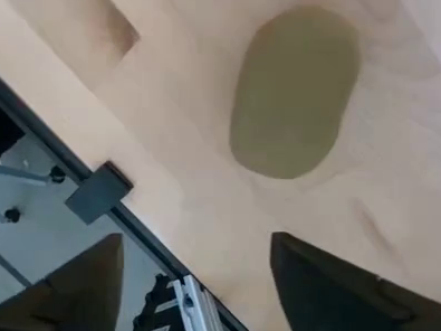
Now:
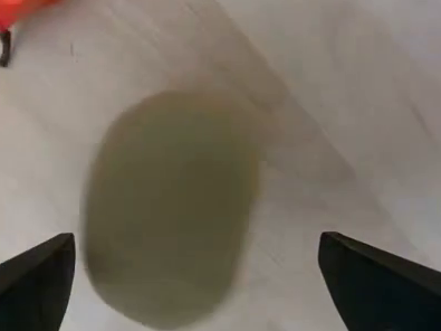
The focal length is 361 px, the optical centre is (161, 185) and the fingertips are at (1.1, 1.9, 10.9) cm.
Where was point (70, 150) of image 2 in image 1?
[217, 58]
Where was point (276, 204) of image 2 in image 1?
[370, 90]
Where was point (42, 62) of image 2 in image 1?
out of view
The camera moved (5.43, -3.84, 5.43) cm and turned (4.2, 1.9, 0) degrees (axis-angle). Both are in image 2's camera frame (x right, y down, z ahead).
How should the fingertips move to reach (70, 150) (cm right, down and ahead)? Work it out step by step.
Match in image 1: (217, 58)
Lens distortion: small
Corrected for the turn = (217, 58) rotated by (-4.2, -1.9, 0) degrees = (204, 88)
Disparity in x = 204 - 70 = 134 px
Pixels from centre = 204 - 161 = 43 px
Depth = (focal length · move right - pixels from centre · move ahead) / disparity = (361 · 5.43 - 43 · 5.43) / 134 = (1960.23 - 233.49) / 134 = 1726.74 / 134 = 12.9 cm
Right of the camera = (x - centre x) · depth / focal length = (70 - 161) · 12.9 / 361 = -3.3 cm
Down from the camera = (y - centre y) · depth / focal length = (150 - 185) · 12.9 / 361 = -1.3 cm
From the fingertips = (right, down, depth) - fingertips = (-3.3, -1.3, 12.9) - (1.1, 1.9, 10.9) = (-4.4, -3.2, 2.0) cm
Between the fingers? no
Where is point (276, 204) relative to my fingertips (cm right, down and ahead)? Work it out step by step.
Match in image 1: (370, 90)
Lens distortion: small
Corrected for the turn = (370, 90) rotated by (-4.2, -1.9, 0) degrees = (351, 119)
Disparity in y = 119 - 204 = -85 px
Pixels from centre = 119 - 185 = -66 px
Depth = (focal length · move down - pixels from centre · move ahead) / disparity = (361 · (-3.84) - (-66) · 5.43) / (-85) = (-1386.24 - (-358.38)) / (-85) = -1027.86 / (-85) = 12.1 cm
Right of the camera = (x - centre x) · depth / focal length = (276 - 161) · 12.1 / 361 = 3.9 cm
Down from the camera = (y - centre y) · depth / focal length = (204 - 185) · 12.1 / 361 = 0.6 cm
From the fingertips = (right, down, depth) - fingertips = (3.9, 0.6, 12.1) - (1.1, 1.9, 10.9) = (2.8, -1.3, 1.2) cm
Between the fingers? no
